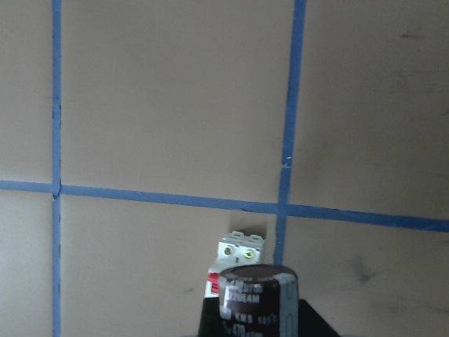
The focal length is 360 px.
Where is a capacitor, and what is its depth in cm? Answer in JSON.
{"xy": [258, 294], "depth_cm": 13.3}
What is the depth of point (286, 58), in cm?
32.3
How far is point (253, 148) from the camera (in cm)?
33.8
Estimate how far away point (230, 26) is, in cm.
32.9
